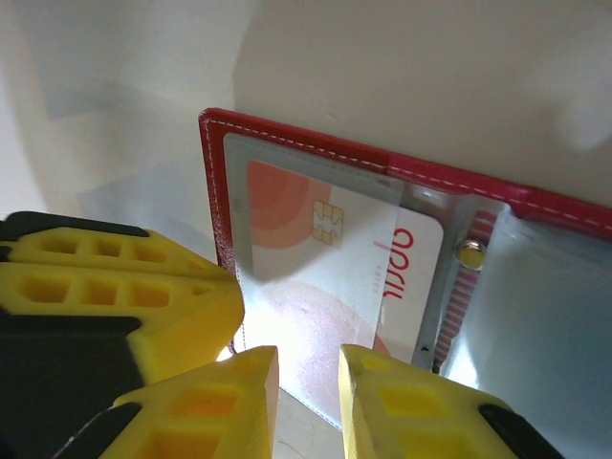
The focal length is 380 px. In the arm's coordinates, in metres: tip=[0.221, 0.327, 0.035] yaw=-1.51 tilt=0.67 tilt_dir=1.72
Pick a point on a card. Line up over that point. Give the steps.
Card: at (325, 277)
Going straight down, the gripper lands at: (348, 324)
Error right in the picture ≈ -0.008 m
Error up in the picture ≈ 0.014 m
Picture right, in the arm's axes = (cos(yaw), sin(yaw)) = (cos(-1.51), sin(-1.51)) = (0.061, -0.998)
Picture up, in the arm's axes = (-sin(yaw), cos(yaw)) = (0.998, 0.061)
Move = error right * picture right + error up * picture up = -0.008 * (0.061, -0.998) + 0.014 * (0.998, 0.061) = (0.013, 0.009) m
Target = tip + move = (0.221, 0.327) + (0.013, 0.009) = (0.234, 0.336) m
Distance to move = sqrt(0.013^2 + 0.009^2) = 0.016 m
Lined up already (within 0.02 m)? 0.016 < 0.02, so yes
